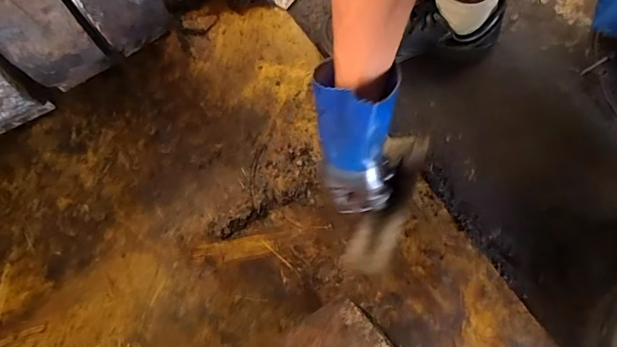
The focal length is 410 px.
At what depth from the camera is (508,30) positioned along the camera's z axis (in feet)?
2.245

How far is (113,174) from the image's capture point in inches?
23.81

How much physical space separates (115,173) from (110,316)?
0.201m

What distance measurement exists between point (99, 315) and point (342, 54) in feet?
1.507

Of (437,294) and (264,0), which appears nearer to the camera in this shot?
(437,294)

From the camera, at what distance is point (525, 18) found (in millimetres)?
683

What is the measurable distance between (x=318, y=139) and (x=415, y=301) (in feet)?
0.876

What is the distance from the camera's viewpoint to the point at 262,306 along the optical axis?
21.79 inches

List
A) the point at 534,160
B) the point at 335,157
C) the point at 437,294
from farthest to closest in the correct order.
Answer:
the point at 534,160, the point at 437,294, the point at 335,157

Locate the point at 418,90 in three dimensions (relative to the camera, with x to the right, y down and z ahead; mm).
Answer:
(173, -132, 654)

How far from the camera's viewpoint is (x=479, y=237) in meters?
0.581

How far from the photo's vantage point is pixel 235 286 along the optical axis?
0.561 metres

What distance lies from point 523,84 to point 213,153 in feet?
1.648

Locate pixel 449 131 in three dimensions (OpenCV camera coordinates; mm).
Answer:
(223, -67, 655)

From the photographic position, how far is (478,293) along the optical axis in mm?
561

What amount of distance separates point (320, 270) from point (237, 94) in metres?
0.295

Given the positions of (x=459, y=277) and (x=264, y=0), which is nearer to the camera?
(x=459, y=277)

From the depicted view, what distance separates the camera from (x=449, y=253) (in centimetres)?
57.3

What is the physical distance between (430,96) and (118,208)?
19.72 inches

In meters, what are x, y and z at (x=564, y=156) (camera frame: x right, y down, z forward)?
(0.393, -0.027, 0.635)

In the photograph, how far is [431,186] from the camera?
0.603 m

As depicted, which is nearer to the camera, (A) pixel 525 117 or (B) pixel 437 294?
(B) pixel 437 294

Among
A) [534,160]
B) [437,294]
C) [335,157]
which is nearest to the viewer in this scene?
[335,157]
